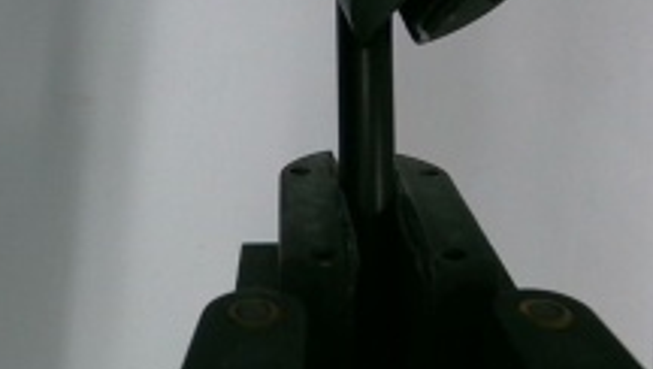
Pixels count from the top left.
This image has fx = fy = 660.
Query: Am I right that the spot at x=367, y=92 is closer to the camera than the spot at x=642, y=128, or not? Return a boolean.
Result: true
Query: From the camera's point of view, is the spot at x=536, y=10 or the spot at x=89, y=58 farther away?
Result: the spot at x=536, y=10
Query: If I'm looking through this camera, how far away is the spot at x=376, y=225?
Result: 9 centimetres
